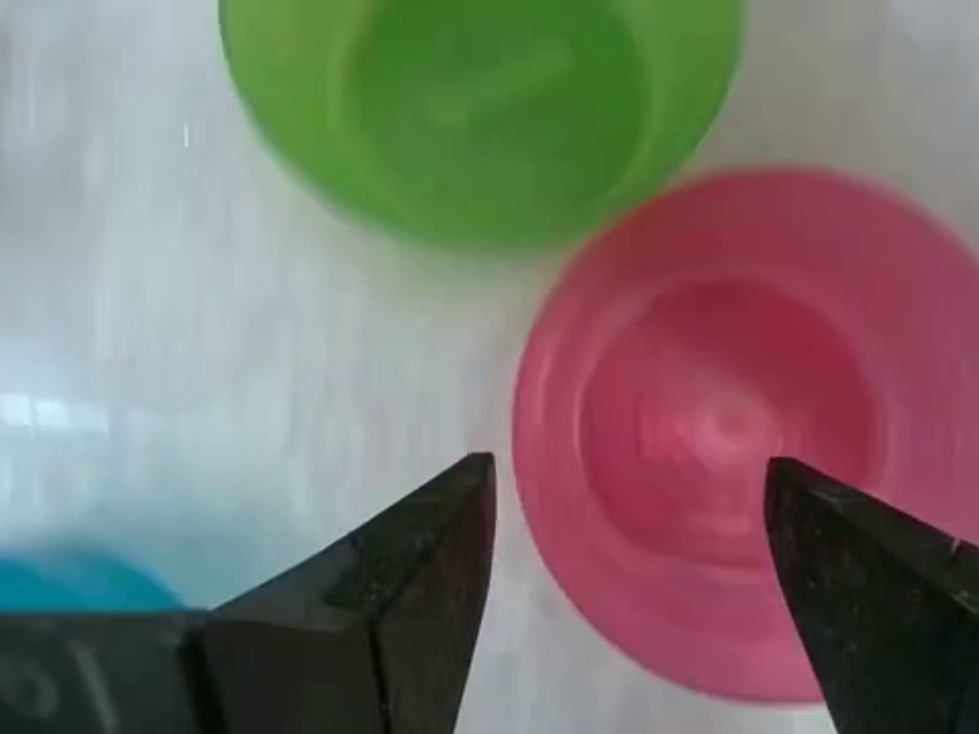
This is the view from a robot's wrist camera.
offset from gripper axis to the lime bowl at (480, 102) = left: 38 mm, then up: 62 mm
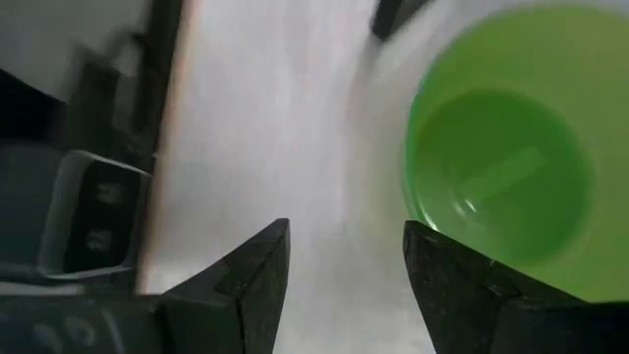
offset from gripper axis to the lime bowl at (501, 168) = right: 78 mm, then up: 7 mm
